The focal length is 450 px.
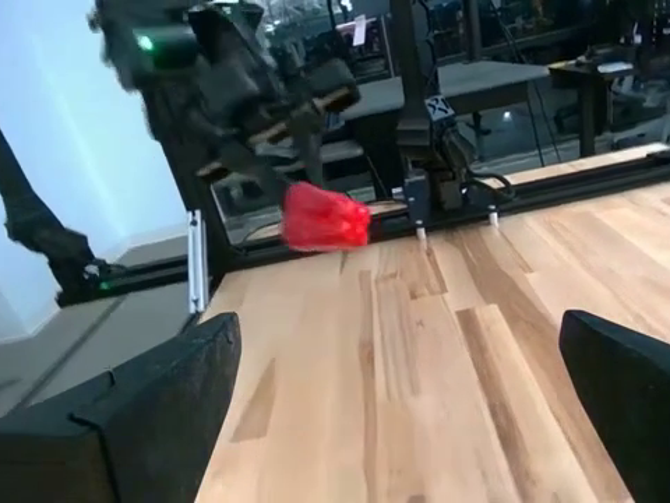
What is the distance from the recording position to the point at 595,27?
10.115ft

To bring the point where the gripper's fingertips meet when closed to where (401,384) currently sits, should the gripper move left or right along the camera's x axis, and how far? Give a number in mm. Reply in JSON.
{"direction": "right", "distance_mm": 40}

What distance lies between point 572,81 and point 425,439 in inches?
104.52

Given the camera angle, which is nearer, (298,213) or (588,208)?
(298,213)

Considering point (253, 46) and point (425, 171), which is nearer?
point (253, 46)

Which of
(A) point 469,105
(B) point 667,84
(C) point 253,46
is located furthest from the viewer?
(B) point 667,84

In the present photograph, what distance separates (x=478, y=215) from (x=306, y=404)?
0.383 metres

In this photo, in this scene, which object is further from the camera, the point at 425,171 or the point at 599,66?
the point at 599,66

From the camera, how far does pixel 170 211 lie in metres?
3.504

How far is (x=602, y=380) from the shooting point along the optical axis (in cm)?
8.7

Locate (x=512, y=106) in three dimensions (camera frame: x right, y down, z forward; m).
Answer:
(0.391, -0.317, 0.967)

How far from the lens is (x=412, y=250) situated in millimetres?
616

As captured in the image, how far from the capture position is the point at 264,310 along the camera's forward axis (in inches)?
22.42

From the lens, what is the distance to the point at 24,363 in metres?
2.540

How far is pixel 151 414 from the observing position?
7.1 cm

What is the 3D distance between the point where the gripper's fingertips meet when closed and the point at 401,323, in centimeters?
37.2

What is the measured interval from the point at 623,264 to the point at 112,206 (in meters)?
3.498

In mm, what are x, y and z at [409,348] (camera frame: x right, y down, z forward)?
(72, 93, 430)

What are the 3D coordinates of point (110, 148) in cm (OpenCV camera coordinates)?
(-155.2, -71.4, 325.2)

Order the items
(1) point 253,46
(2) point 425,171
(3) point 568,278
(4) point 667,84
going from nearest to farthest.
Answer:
(1) point 253,46
(3) point 568,278
(2) point 425,171
(4) point 667,84

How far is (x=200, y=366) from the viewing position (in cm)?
8.6

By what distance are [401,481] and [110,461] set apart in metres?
0.283

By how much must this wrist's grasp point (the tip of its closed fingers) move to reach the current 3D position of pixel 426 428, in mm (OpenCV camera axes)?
(51, 115, 230)

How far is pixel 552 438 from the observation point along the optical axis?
0.301m

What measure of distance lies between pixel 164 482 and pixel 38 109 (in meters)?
3.441

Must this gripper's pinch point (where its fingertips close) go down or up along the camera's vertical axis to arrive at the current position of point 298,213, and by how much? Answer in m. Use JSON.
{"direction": "up", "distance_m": 0.054}

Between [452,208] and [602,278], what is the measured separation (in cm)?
25.6
